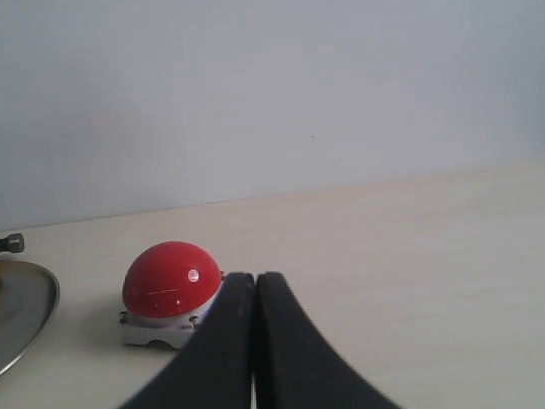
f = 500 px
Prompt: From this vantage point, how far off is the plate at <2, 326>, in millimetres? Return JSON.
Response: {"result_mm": 499}

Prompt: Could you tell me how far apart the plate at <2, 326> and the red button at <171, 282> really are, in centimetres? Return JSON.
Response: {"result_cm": 20.1}

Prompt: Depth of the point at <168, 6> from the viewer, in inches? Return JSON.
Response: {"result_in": 22.3}

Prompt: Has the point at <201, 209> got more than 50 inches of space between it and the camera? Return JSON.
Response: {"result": false}

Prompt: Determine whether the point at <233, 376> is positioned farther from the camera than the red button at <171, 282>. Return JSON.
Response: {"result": false}

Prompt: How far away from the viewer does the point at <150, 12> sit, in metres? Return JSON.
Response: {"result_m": 0.568}

